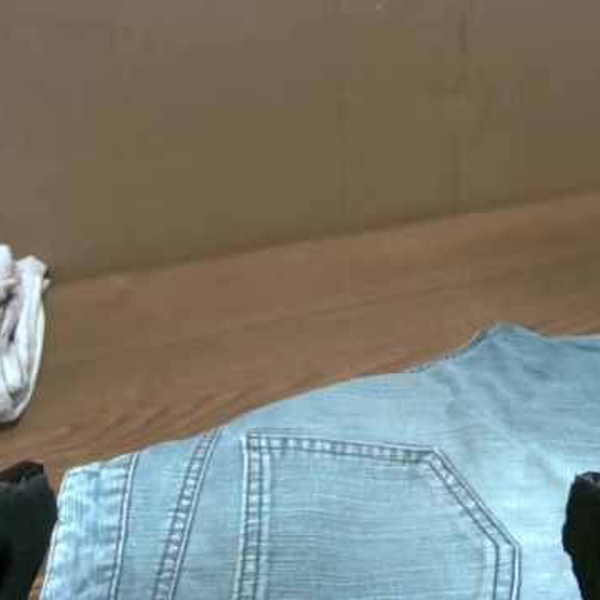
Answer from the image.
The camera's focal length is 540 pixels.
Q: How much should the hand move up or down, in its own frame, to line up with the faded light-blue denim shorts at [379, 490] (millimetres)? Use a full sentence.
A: The up/down move of the end effector in its own frame that lines it up with the faded light-blue denim shorts at [379, 490] is 136 mm down.
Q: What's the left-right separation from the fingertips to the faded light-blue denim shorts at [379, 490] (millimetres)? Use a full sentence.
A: The sideways correction needed to align the end effector with the faded light-blue denim shorts is 35 mm right.
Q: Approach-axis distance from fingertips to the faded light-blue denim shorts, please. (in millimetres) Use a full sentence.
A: For the fingertips to be even with the faded light-blue denim shorts, the arm must advance 135 mm.
